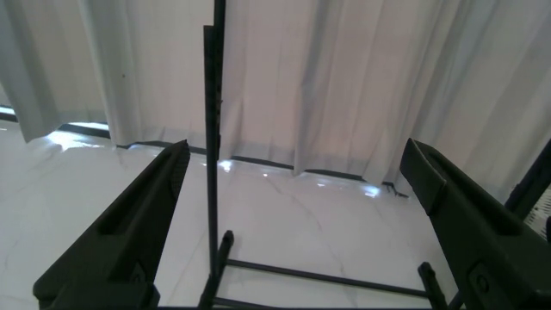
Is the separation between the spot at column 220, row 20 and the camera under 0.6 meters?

yes

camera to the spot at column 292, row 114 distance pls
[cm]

137.9 centimeters.

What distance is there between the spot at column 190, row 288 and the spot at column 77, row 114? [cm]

Just about 124.8 centimeters.

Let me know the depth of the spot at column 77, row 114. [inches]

Its depth is about 59.9 inches.

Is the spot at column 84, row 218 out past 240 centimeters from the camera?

no

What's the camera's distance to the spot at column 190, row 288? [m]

Close to 0.846 meters.

